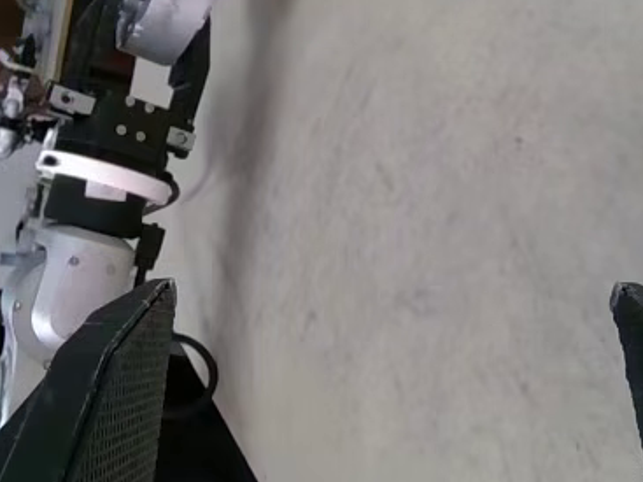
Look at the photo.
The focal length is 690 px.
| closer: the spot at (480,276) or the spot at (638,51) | the spot at (638,51) |
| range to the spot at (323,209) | 11.1 inches |
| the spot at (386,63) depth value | 10.0 inches |
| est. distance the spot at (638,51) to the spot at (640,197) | 1.3 inches |
